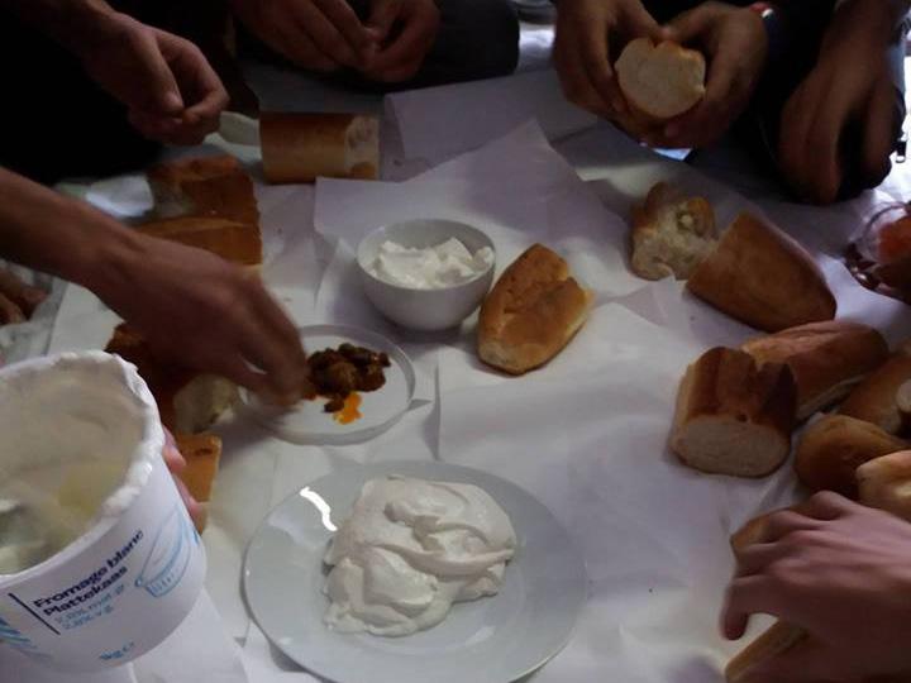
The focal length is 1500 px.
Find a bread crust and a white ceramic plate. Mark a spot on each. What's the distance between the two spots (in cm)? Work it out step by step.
Bread crust: at (763, 278), depth ≈ 141.3 cm
White ceramic plate: at (442, 646), depth ≈ 112.7 cm
Offset across the image ≈ 41.6 cm
Depth offset = 141.3 − 112.7 = 28.6 cm
Total distance = √(offset across the image² + depth offset²) = √(41.6² + 28.6²) = 50.5 cm
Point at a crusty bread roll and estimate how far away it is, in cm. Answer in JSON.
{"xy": [823, 358], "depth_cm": 131.8}
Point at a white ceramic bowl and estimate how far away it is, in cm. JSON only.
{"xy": [424, 300], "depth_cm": 137.9}
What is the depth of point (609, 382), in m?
1.336
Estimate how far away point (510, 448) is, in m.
1.286
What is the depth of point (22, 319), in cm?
141.4
